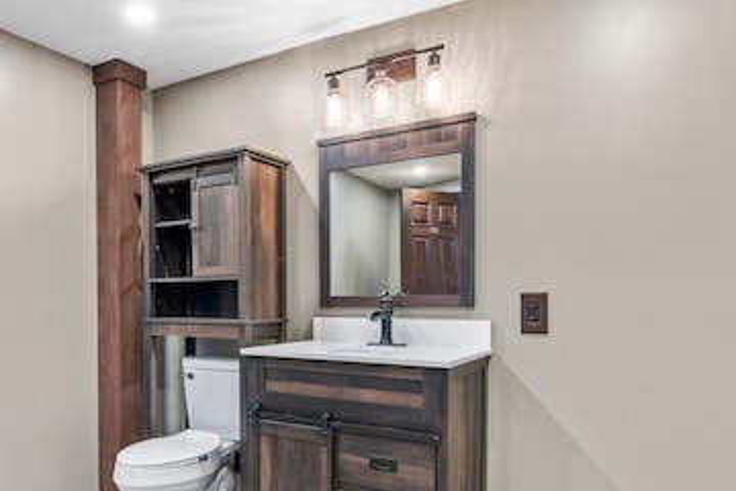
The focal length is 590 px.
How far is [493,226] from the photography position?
2.46m

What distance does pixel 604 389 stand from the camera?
2247 millimetres

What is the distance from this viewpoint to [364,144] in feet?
8.73

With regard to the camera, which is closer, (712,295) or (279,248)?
(712,295)

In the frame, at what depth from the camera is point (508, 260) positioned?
95.3 inches

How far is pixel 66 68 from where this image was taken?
2.80 metres

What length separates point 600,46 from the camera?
2364 millimetres

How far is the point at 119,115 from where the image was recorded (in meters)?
2.90

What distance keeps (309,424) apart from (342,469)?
195 mm

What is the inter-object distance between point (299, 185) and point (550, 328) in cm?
126

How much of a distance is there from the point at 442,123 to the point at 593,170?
0.58 m

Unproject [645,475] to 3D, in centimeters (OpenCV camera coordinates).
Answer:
(93, 80, 217)

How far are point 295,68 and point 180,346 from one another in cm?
152

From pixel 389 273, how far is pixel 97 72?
1.81m

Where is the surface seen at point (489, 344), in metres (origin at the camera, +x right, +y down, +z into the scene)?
(0.45, 0.39, 2.40)

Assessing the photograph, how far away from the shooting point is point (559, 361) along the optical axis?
7.60 ft

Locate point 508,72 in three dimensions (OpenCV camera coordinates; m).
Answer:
(0.51, -0.65, 2.49)

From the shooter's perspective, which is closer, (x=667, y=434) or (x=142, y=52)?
(x=667, y=434)

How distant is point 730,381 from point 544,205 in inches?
32.3

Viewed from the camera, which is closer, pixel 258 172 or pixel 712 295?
pixel 712 295

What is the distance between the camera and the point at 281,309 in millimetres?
2773
